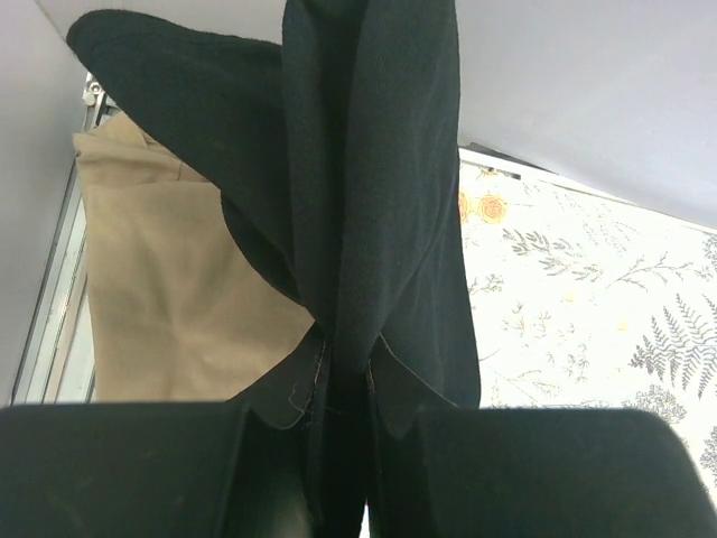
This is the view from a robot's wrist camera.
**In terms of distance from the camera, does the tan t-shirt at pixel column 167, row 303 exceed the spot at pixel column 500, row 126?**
No

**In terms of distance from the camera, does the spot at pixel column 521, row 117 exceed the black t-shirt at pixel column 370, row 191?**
Yes

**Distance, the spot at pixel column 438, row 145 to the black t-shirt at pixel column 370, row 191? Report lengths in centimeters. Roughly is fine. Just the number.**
5

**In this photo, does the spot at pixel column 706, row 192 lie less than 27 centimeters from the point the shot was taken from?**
No

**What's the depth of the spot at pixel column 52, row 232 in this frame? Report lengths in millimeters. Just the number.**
340

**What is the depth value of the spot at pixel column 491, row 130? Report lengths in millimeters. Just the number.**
362

